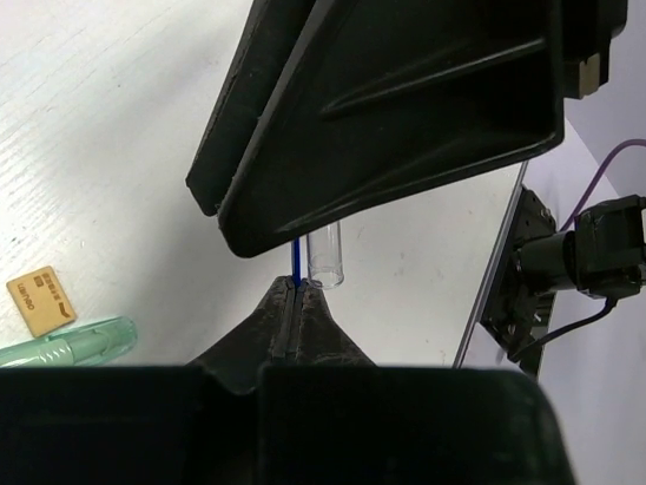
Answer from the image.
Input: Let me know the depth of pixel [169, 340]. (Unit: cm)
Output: 29 centimeters
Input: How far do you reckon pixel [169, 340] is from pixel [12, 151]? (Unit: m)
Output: 0.14 meters
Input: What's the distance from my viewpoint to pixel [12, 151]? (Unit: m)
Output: 0.25 meters
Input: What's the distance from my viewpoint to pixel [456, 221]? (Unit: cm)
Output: 49 centimeters
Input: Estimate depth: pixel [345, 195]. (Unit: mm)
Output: 108 millimeters
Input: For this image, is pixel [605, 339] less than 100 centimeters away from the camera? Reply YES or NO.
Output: YES
